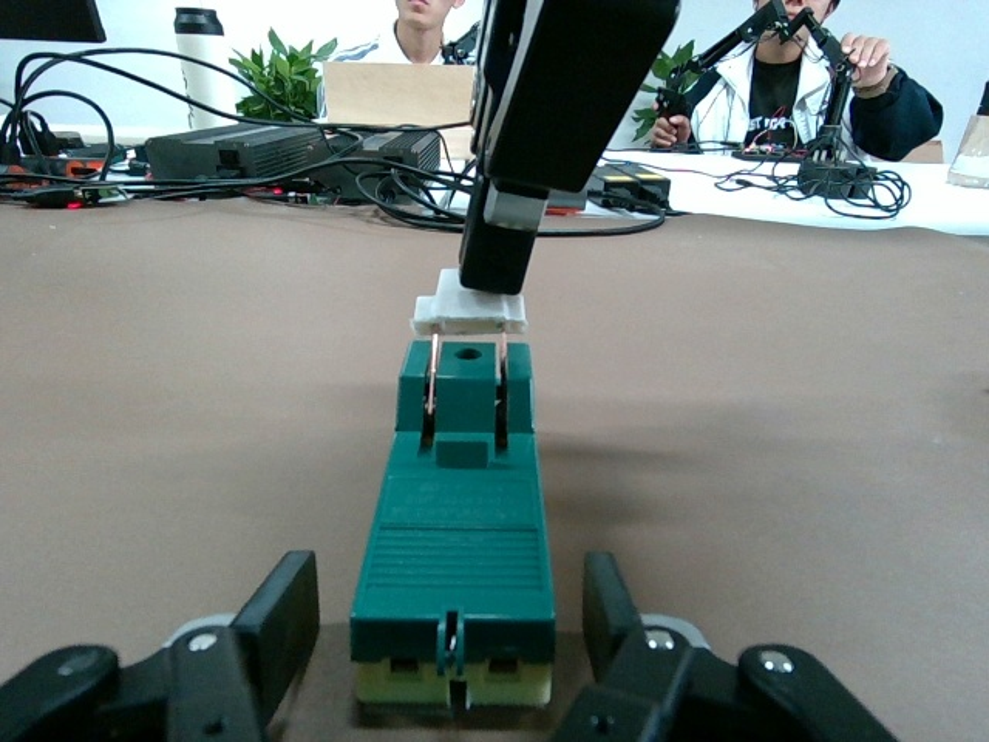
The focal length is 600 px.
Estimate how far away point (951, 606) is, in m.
0.166
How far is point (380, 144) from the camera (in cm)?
66.0
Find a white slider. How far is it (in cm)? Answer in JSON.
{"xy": [458, 309], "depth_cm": 20.5}
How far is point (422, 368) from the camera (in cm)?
18.2
